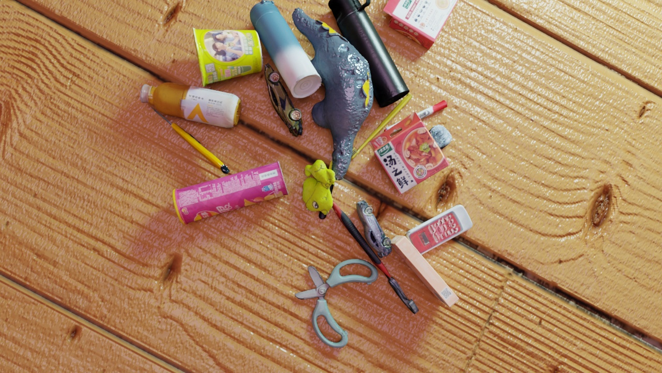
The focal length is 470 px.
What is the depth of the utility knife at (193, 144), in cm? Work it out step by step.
Edges: (153, 108), (228, 173)
Actual size across the view ~ 19.6 cm
Apparent size = sqrt((228 - 153)**2 + (173 - 108)**2) = 99 px
Depth = focal length * actual size / apparent size = 470 * 19.6 / 99 = 93.1 cm
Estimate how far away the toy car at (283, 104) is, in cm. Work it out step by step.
Edges: (264, 68), (302, 134)
Actual size across the view ~ 15.2 cm
Apparent size = sqrt((302 - 264)**2 + (134 - 68)**2) = 76 px
Depth = focal length * actual size / apparent size = 470 * 15.2 / 76 = 94.0 cm
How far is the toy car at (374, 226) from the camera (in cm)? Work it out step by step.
Edges: (356, 202), (387, 255)
Actual size across the view ~ 12.1 cm
Apparent size = sqrt((387 - 356)**2 + (255 - 202)**2) = 61 px
Depth = focal length * actual size / apparent size = 470 * 12.1 / 61 = 93.2 cm
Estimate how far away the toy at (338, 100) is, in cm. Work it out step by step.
Edges: (303, 11), (337, 179)
Actual size across the view ~ 33.8 cm
Apparent size = sqrt((337 - 303)**2 + (179 - 11)**2) = 171 px
Depth = focal length * actual size / apparent size = 470 * 33.8 / 171 = 92.9 cm
